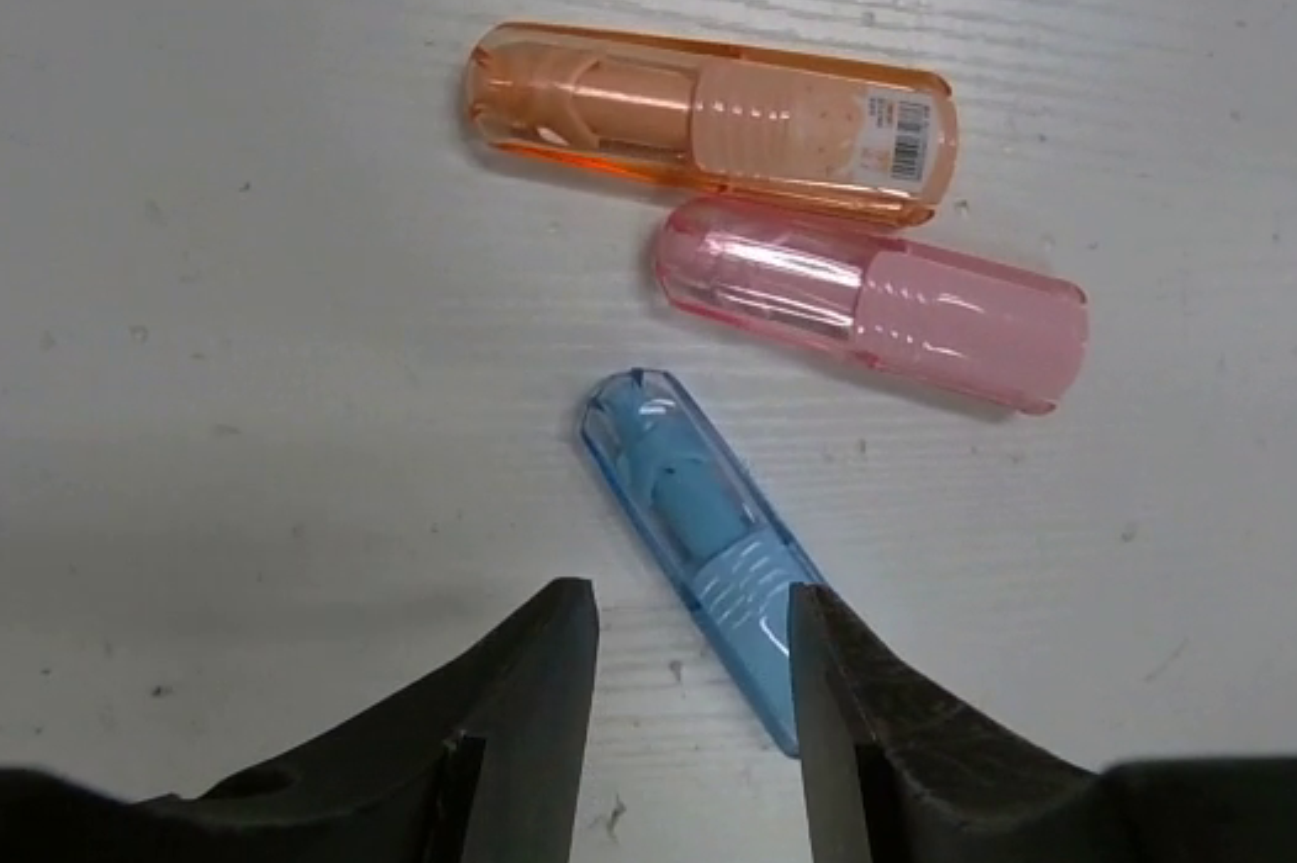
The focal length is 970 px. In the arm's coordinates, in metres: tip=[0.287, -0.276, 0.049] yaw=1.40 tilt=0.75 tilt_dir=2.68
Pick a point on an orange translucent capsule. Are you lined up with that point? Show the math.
Orange translucent capsule: at (708, 122)
Going straight down, the gripper lands at: (653, 556)
Error right in the image ≈ 0.010 m
Error up in the image ≈ 0.075 m
Image right, in the arm's axes = (cos(yaw), sin(yaw)) = (cos(1.40), sin(1.40)) = (0.170, 0.985)
Image up, in the arm's axes = (-sin(yaw), cos(yaw)) = (-0.985, 0.170)
Move = error right · image right + error up · image up = 0.010 · (0.170, 0.985) + 0.075 · (-0.985, 0.170) = (-0.072, 0.023) m
New position = tip + move = (0.287, -0.276) + (-0.072, 0.023) = (0.215, -0.253) m
Length of the move = √((-0.072)² + 0.023²) = 0.076 m
Lined up (within 0.02 m)? 0.076 ≥ 0.02, so no
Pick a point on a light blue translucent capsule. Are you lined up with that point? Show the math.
Light blue translucent capsule: at (701, 538)
Going straight down, the gripper lands at: (653, 556)
Error right in the image ≈ 0.009 m
Error up in the image ≈ 0.004 m
Image right, in the arm's axes = (cos(yaw), sin(yaw)) = (cos(1.40), sin(1.40)) = (0.170, 0.985)
Image up, in the arm's axes = (-sin(yaw), cos(yaw)) = (-0.985, 0.170)
Move = error right · image right + error up · image up = 0.009 · (0.170, 0.985) + 0.004 · (-0.985, 0.170) = (-0.002, 0.010) m
New position = tip + move = (0.287, -0.276) + (-0.002, 0.010) = (0.285, -0.266) m
Length of the move = √((-0.002)² + 0.010²) = 0.010 m
Lined up (within 0.02 m)? 0.010 < 0.02, so yes
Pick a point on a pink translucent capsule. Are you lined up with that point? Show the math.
Pink translucent capsule: at (869, 304)
Going straight down, the gripper lands at: (653, 556)
Error right in the image ≈ 0.040 m
Error up in the image ≈ 0.045 m
Image right, in the arm's axes = (cos(yaw), sin(yaw)) = (cos(1.40), sin(1.40)) = (0.170, 0.985)
Image up, in the arm's axes = (-sin(yaw), cos(yaw)) = (-0.985, 0.170)
Move = error right · image right + error up · image up = 0.040 · (0.170, 0.985) + 0.045 · (-0.985, 0.170) = (-0.038, 0.047) m
New position = tip + move = (0.287, -0.276) + (-0.038, 0.047) = (0.249, -0.229) m
Length of the move = √((-0.038)² + 0.047²) = 0.060 m
Lined up (within 0.02 m)? 0.060 ≥ 0.02, so no
